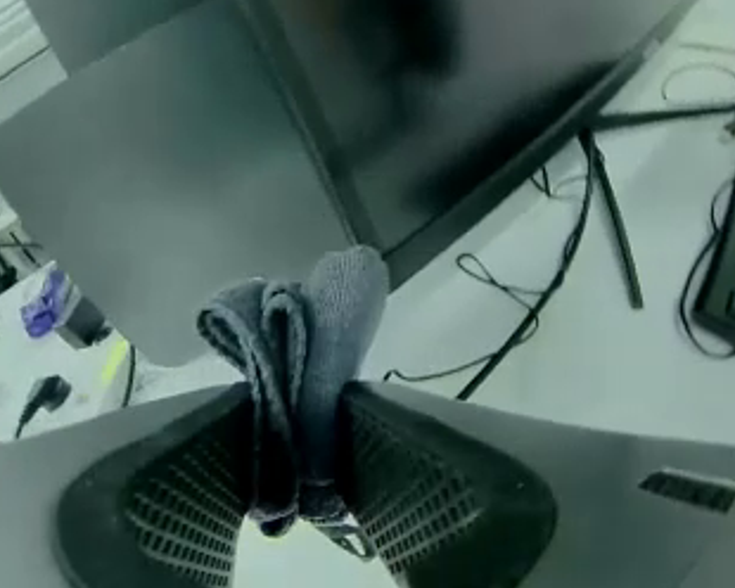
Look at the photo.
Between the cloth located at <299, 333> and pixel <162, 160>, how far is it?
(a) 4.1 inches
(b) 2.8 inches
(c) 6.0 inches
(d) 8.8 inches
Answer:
c
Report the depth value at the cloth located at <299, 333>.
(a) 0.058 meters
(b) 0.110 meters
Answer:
b
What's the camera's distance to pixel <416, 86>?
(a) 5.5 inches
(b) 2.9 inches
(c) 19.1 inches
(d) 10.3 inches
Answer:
a
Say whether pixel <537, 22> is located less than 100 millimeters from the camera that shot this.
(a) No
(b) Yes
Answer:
a
